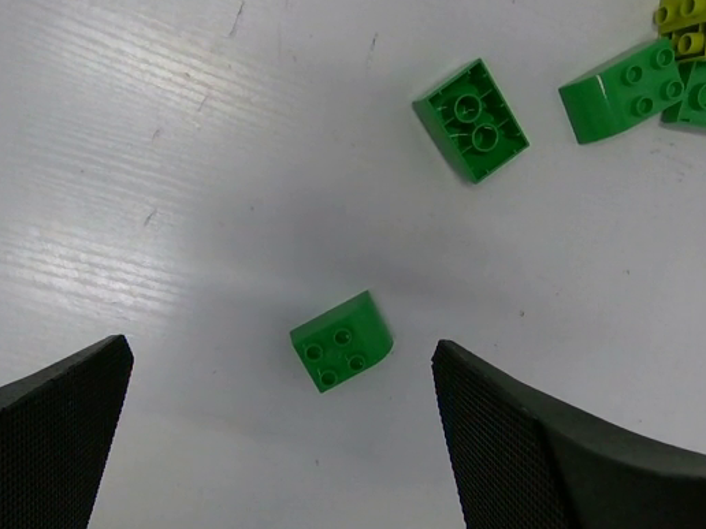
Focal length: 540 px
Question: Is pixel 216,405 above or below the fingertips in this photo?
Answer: Below

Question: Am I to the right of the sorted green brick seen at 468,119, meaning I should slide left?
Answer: No

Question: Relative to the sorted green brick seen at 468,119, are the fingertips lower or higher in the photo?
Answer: Lower

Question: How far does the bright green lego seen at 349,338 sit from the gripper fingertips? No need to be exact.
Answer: 12 centimeters

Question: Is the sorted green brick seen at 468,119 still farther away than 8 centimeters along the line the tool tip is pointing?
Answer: Yes

